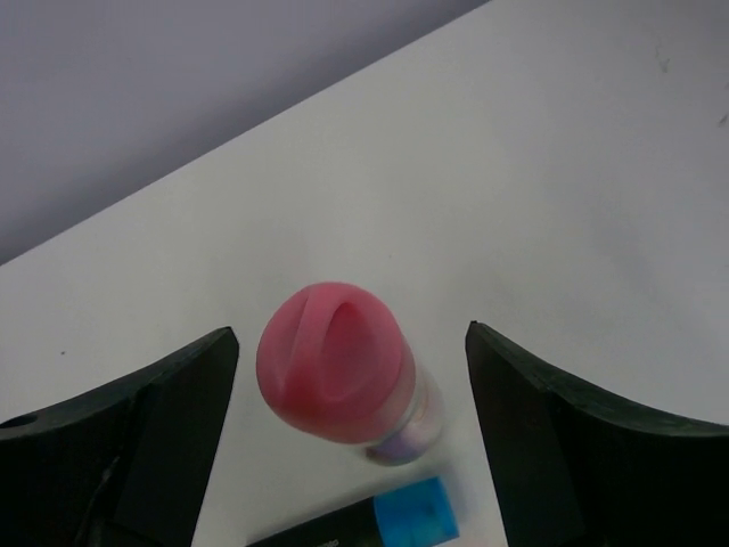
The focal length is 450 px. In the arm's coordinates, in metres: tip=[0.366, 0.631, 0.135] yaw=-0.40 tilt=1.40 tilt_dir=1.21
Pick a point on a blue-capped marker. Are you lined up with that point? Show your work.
Blue-capped marker: at (411, 515)
Going straight down, the gripper lands at: (350, 335)
Offset right in the image ~ 0.006 m
Offset up in the image ~ -0.051 m
Image right, in the arm's axes = (cos(yaw), sin(yaw)) = (cos(-0.40), sin(-0.40)) = (0.921, -0.389)
Image up, in the arm's axes = (-sin(yaw), cos(yaw)) = (0.389, 0.921)
Move = offset right * image right + offset up * image up = 0.006 * (0.921, -0.389) + (-0.051) * (0.389, 0.921) = (-0.014, -0.049) m
Goal = tip + move = (0.366, 0.631) + (-0.014, -0.049) = (0.352, 0.582) m
Distance to move = sqrt((-0.014)**2 + (-0.049)**2) = 0.051 m
Lined up (within 0.02 m)? 0.051 >= 0.02, so no
